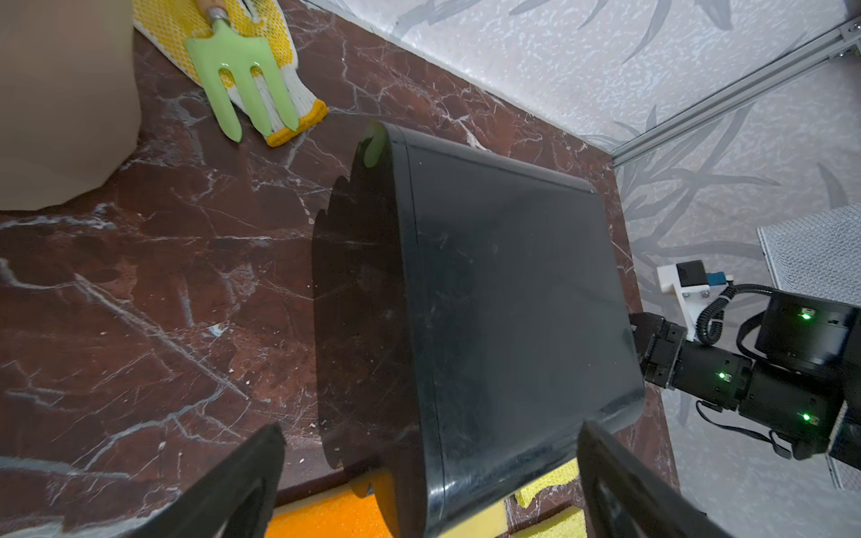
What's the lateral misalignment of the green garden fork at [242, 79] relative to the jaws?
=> left 17.5 centimeters
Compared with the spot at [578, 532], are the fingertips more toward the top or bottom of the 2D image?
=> top
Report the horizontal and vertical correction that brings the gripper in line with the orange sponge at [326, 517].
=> left 8.0 centimeters, down 18.4 centimeters
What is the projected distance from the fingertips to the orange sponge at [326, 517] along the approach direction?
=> 6.7 centimeters
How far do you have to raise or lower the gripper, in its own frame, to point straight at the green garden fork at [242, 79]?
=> up 10.8 centimeters
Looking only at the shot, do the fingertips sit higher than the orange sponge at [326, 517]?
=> yes
